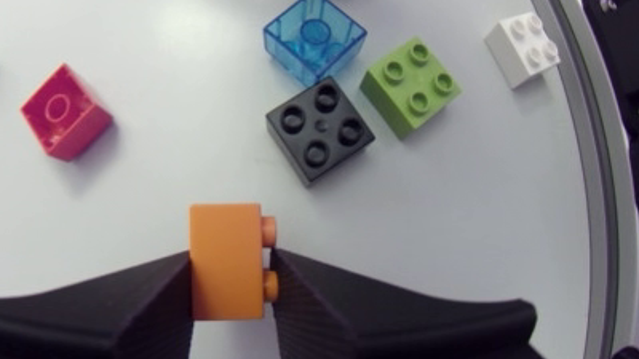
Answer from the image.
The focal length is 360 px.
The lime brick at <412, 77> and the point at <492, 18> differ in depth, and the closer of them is the lime brick at <412, 77>.
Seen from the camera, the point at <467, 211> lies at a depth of 160 mm.
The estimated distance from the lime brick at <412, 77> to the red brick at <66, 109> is 154 mm.
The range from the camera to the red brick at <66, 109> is 131 mm.
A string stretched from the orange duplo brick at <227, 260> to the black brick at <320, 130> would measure 65 mm.
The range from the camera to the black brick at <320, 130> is 138 mm.
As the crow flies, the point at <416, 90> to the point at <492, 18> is 93 mm.
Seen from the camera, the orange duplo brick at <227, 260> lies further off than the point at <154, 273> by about 23 mm.
